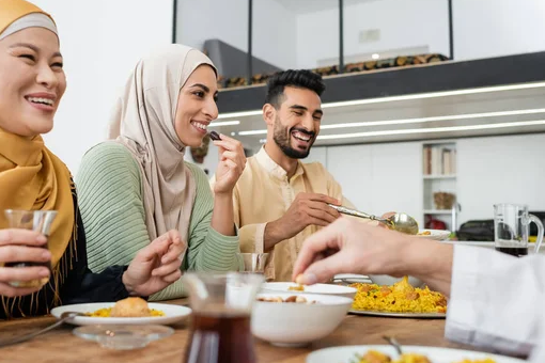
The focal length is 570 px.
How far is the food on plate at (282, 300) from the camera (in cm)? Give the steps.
Opposite edges: (256, 299), (315, 300)
True span across the view ≈ 10.2 cm
Apparent span = √((315 - 256)² + (300 - 299)²) = 59 px
Distance from the camera = focal length × true span / apparent span = 570 × 10.2 / 59 = 98.5 cm
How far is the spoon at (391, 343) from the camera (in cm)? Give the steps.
Opposite edges: (383, 335), (402, 354)
True span across the view ≈ 3.6 cm
Apparent span = √((402 - 383)² + (354 - 335)²) = 27 px
Distance from the camera = focal length × true span / apparent span = 570 × 3.6 / 27 = 76.0 cm
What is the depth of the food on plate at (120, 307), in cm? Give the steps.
Opposite edges: (84, 313), (164, 313)
True span across the view ≈ 14.9 cm
Apparent span = 164 - 84 = 80 px
Distance from the camera = focal length × true span / apparent span = 570 × 14.9 / 80 = 106.2 cm
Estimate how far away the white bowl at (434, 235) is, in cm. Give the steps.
Opposite edges: (417, 233), (450, 236)
True span across the view ≈ 12.1 cm
Apparent span = √((450 - 417)² + (236 - 233)²) = 33 px
Distance from the camera = focal length × true span / apparent span = 570 × 12.1 / 33 = 209.0 cm
